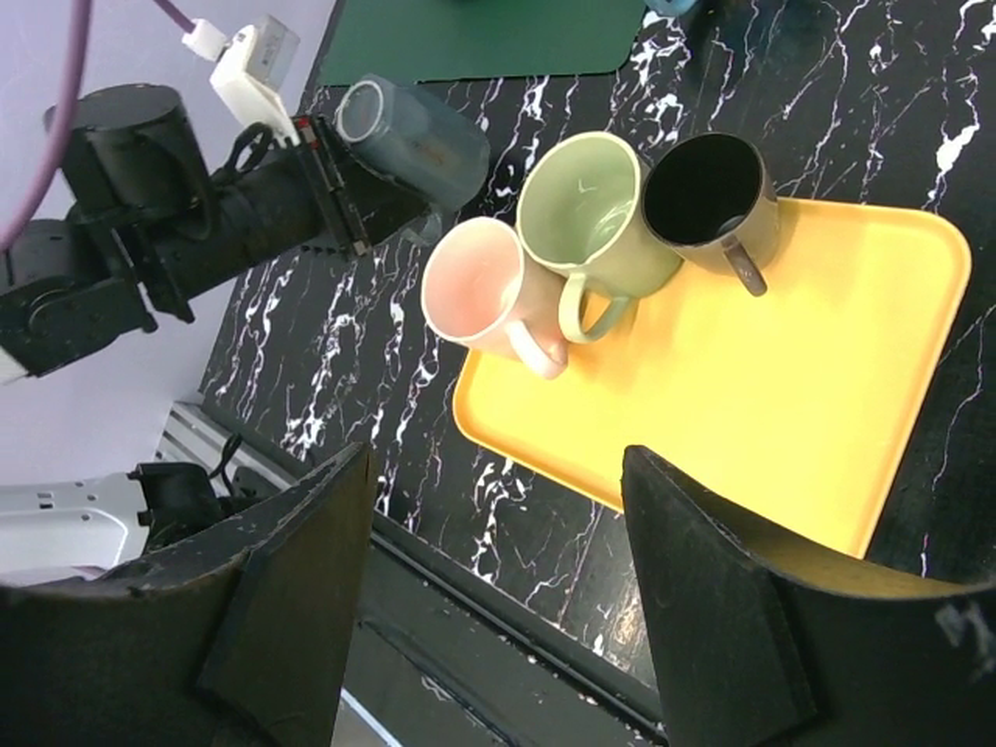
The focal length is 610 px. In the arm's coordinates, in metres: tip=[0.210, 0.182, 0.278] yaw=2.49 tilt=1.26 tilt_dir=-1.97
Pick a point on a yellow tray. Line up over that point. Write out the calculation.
Yellow tray: pixel (783, 396)
Spot straight below the gripper: (774, 521)
Error right in the image ~ 0.015 m
Error up in the image ~ 0.072 m
Image right, in the arm's axes = (cos(yaw), sin(yaw)) = (cos(2.49), sin(2.49)) = (-0.795, 0.606)
Image up, in the arm's axes = (-sin(yaw), cos(yaw)) = (-0.606, -0.795)
Move = error right * image right + error up * image up = 0.015 * (-0.795, 0.606) + 0.072 * (-0.606, -0.795) = (-0.056, -0.048) m
Goal = tip + move = (0.210, 0.182) + (-0.056, -0.048) = (0.154, 0.134) m
Length of the move = sqrt((-0.056)**2 + (-0.048)**2) = 0.074 m
Lined up before the move (within 0.02 m)? 0.074 >= 0.02, so no
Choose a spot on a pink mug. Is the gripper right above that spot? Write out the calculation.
Pink mug: pixel (489, 299)
Spot straight below the gripper: (774, 521)
Error right in the image ~ -0.172 m
Error up in the image ~ 0.172 m
Image right, in the arm's axes = (cos(yaw), sin(yaw)) = (cos(2.49), sin(2.49)) = (-0.795, 0.606)
Image up, in the arm's axes = (-sin(yaw), cos(yaw)) = (-0.606, -0.795)
Move = error right * image right + error up * image up = -0.172 * (-0.795, 0.606) + 0.172 * (-0.606, -0.795) = (0.033, -0.241) m
Goal = tip + move = (0.210, 0.182) + (0.033, -0.241) = (0.243, -0.059) m
Length of the move = sqrt(0.033**2 + (-0.241)**2) = 0.243 m
Lined up (within 0.02 m)? 0.243 >= 0.02, so no
